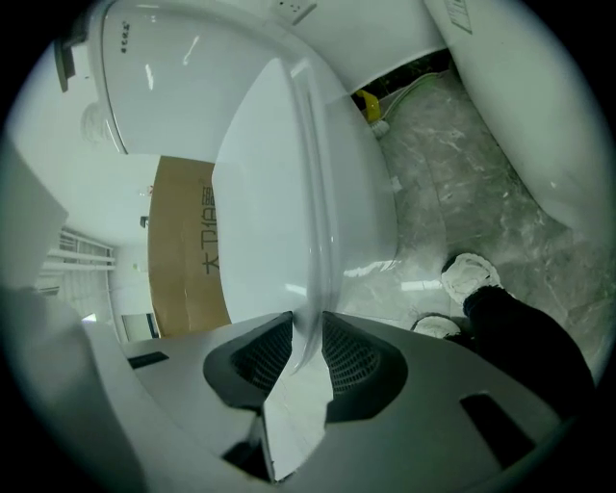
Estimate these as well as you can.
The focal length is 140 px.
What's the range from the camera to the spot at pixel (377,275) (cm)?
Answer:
Approximately 44.1 cm.
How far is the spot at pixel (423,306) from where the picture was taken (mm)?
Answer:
Approximately 328 mm.
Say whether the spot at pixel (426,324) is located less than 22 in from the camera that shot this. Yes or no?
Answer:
Yes.
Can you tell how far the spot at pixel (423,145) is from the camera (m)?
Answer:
Approximately 0.320 m.
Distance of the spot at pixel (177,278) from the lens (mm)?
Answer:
Approximately 384 mm.
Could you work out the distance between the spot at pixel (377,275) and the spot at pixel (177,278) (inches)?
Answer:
Approximately 26.4 in.
